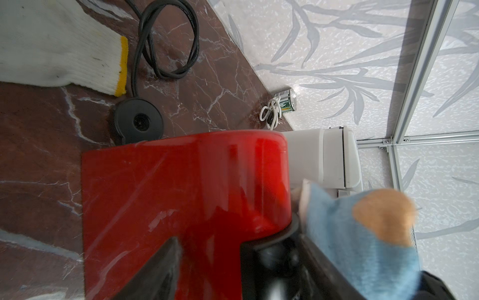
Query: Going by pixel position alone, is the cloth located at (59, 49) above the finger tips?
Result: Yes.
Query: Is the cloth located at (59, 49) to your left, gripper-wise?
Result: Yes.
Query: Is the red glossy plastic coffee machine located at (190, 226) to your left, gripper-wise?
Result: Yes.
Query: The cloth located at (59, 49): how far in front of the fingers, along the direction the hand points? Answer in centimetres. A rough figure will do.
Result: Approximately 12 cm.
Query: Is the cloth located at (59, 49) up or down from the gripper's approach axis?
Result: Up.
